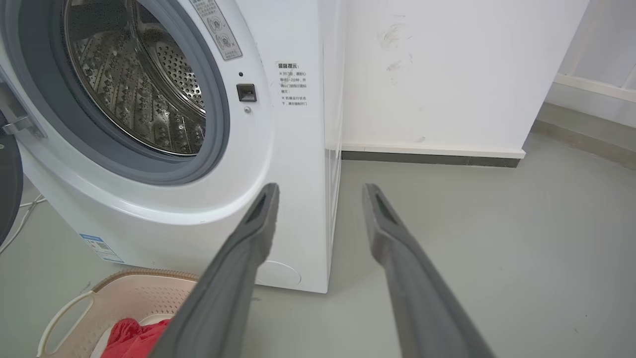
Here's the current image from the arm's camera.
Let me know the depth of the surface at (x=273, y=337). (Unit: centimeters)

~52.1 centimeters

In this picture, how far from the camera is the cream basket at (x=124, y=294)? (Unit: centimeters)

~49.7 centimeters

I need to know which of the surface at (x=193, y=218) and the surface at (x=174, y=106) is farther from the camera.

the surface at (x=174, y=106)

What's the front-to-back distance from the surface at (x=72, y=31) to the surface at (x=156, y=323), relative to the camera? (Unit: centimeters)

~13.0 centimeters

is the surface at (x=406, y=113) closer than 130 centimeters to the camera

yes

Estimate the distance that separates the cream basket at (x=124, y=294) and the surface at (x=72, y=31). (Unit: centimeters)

~50.9 centimeters

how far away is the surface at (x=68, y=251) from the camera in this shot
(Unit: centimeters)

~71.6 centimeters

